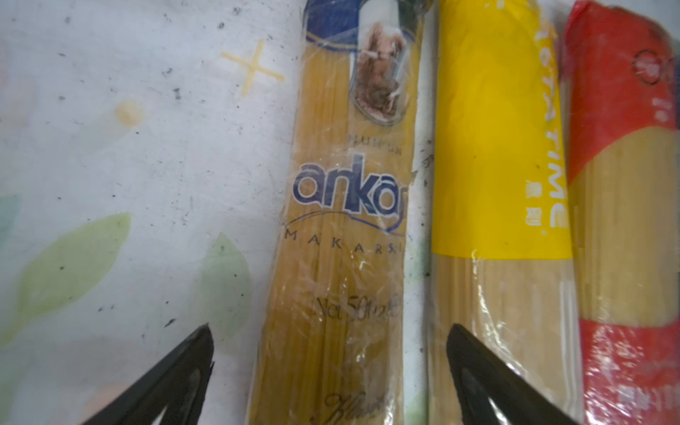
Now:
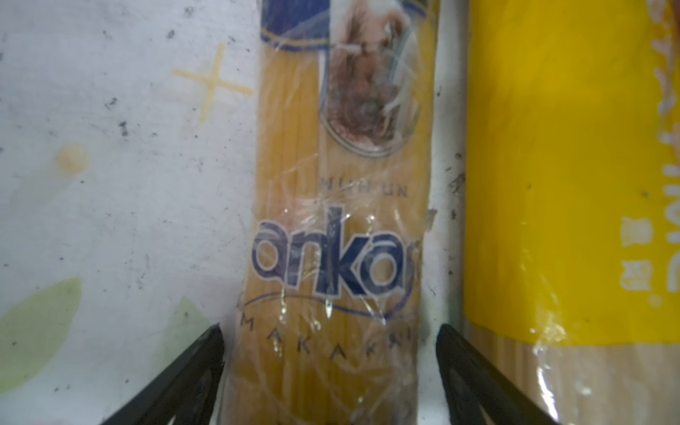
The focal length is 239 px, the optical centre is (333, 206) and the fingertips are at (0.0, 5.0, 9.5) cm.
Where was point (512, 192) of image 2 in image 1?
[464, 162]
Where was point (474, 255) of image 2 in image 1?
[440, 206]
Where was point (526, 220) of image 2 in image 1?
[472, 179]
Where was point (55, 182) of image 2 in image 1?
[112, 131]
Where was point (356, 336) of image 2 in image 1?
[370, 240]
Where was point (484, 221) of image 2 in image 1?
[446, 184]
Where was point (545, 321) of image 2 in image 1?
[483, 244]
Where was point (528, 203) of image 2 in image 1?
[474, 167]
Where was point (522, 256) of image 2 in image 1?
[470, 204]
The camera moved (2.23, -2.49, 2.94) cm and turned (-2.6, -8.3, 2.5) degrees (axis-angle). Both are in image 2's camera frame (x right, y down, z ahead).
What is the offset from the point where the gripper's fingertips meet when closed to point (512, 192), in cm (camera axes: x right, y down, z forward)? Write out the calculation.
In image 1: (464, 162)
Lens distortion: small
With the camera's turn undone = (464, 162) rotated by (2.6, 8.3, -2.5) degrees = (512, 139)
Disparity in y = 139 - 192 = -53 px
Pixels from centre = 139 - 206 = -67 px
Depth = (focal length × move down - pixels from centre × move ahead) / disparity = (239 × (-2.49) - (-67) × 2.94) / (-53) = (-595.11 - (-196.98)) / (-53) = -398.13 / (-53) = 7.5 cm
Right of the camera = (x - centre x) × depth / focal length = (512 - 333) × 7.5 / 239 = 5.6 cm
Down from the camera = (y - centre y) × depth / focal length = (192 - 206) × 7.5 / 239 = -0.4 cm
From the fingertips = (right, down, depth) - fingertips = (5.6, -0.4, 7.5) - (0.0, 5.0, 9.5) = (5.6, -5.4, -2.0) cm
Between the fingers? no
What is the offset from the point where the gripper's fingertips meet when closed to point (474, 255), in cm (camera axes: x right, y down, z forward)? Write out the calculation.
In image 1: (440, 206)
Lens distortion: small
With the camera's turn undone = (440, 206) rotated by (2.6, 8.3, -2.5) degrees = (485, 189)
Disparity in y = 189 - 255 = -66 px
Pixels from centre = 189 - 206 = -17 px
Depth = (focal length × move down - pixels from centre × move ahead) / disparity = (239 × (-2.49) - (-17) × 2.94) / (-66) = (-595.11 - (-49.98)) / (-66) = -545.13 / (-66) = 8.3 cm
Right of the camera = (x - centre x) × depth / focal length = (474 - 333) × 8.3 / 239 = 4.9 cm
Down from the camera = (y - centre y) × depth / focal length = (255 - 206) × 8.3 / 239 = 1.7 cm
From the fingertips = (right, down, depth) - fingertips = (4.9, 1.7, 8.3) - (0.0, 5.0, 9.5) = (4.9, -3.3, -1.2) cm
Between the fingers? no
